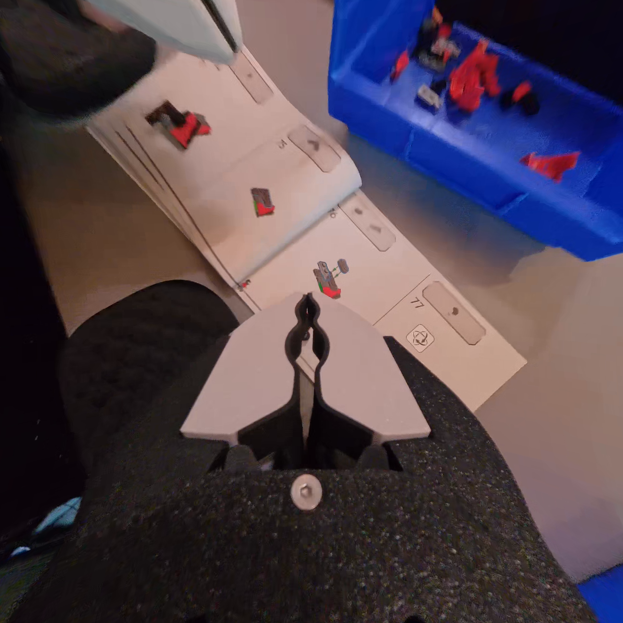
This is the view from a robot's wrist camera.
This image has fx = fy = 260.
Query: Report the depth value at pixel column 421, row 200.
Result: 0.21m.
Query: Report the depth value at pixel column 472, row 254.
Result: 0.20m.
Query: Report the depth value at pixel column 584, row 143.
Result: 0.21m.
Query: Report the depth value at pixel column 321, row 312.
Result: 0.11m.
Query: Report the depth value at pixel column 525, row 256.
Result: 0.20m.
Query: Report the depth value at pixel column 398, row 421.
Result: 0.07m.
